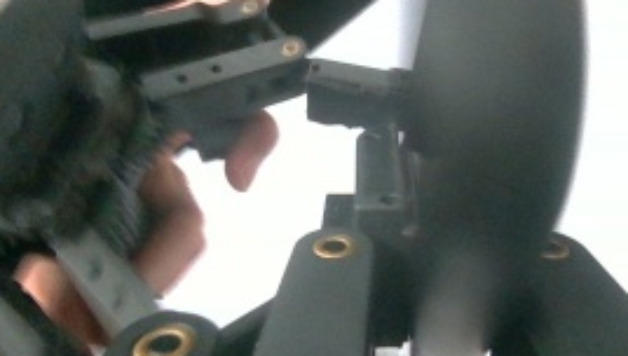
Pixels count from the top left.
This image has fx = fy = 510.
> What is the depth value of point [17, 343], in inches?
Close to 4.8 in.
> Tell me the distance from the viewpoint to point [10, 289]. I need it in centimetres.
Looks like 13.0 cm.
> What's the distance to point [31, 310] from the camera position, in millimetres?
It's about 128 mm away.
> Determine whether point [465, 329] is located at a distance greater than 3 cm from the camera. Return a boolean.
true
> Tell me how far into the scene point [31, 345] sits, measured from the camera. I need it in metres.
Roughly 0.123 m.
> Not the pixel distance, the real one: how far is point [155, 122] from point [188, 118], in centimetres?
approx 0.9 cm
